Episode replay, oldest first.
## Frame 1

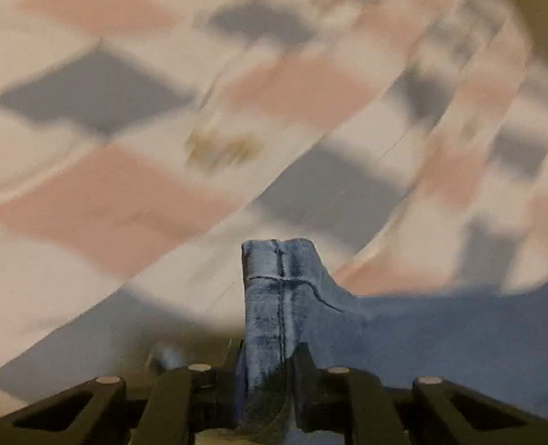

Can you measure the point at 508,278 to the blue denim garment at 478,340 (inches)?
5.6

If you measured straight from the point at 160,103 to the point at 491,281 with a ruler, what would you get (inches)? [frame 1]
18.3

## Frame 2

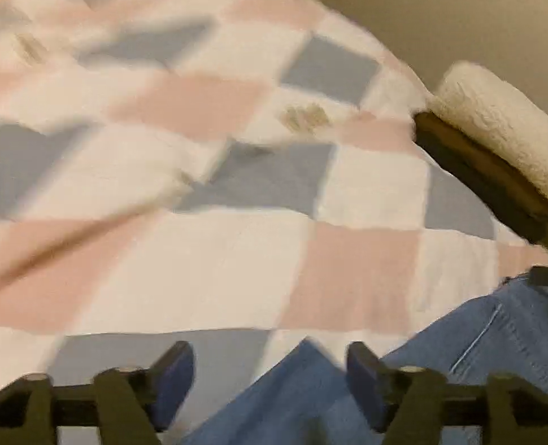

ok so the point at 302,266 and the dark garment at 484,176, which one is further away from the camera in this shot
dark garment at 484,176

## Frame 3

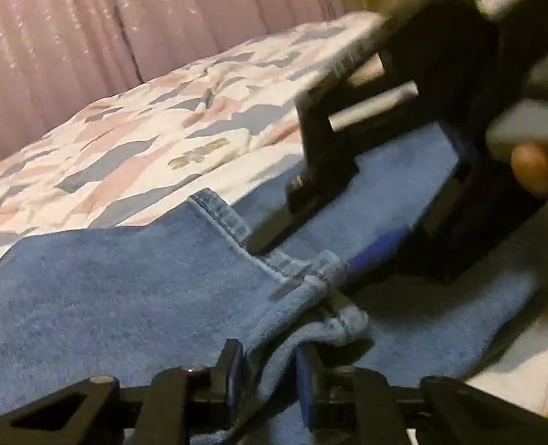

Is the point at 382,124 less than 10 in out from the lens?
Yes.

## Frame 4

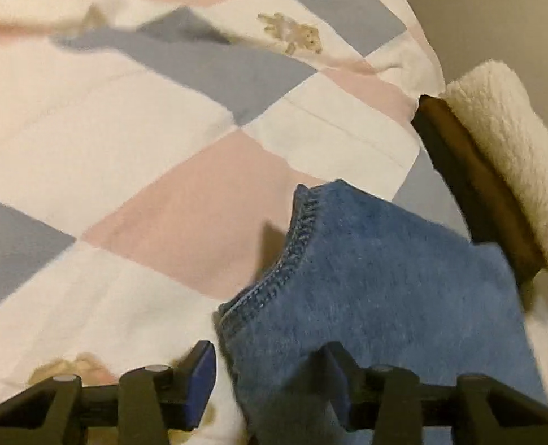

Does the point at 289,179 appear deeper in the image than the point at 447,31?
No.

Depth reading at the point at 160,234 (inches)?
6.7

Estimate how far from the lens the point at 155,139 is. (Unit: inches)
7.7

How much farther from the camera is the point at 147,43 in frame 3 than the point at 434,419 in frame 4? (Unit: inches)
64.8

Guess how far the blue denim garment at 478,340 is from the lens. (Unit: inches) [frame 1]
17.7

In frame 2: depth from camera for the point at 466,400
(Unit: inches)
3.2

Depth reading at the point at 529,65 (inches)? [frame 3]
5.9

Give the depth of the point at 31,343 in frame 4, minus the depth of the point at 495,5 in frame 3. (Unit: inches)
-1.2

